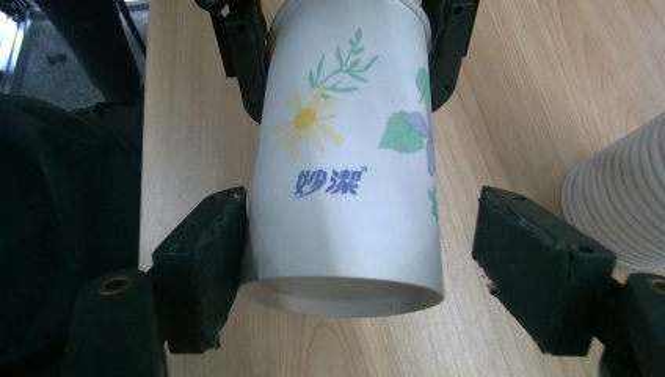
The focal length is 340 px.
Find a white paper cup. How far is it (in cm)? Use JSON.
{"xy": [342, 255], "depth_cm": 6.7}
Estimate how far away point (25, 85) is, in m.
1.010
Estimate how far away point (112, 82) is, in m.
0.455
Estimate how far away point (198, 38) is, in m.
0.259
